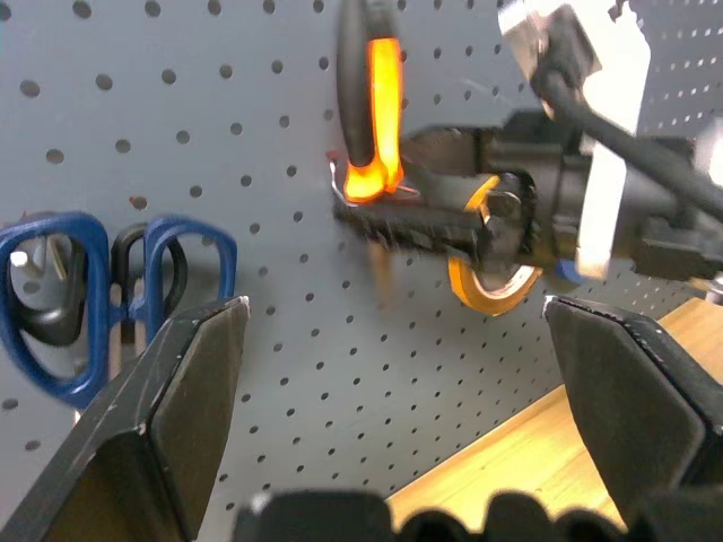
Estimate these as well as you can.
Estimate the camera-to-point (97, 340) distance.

18.5 cm

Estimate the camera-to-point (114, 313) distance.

19.2 cm

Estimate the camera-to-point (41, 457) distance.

21.1 cm

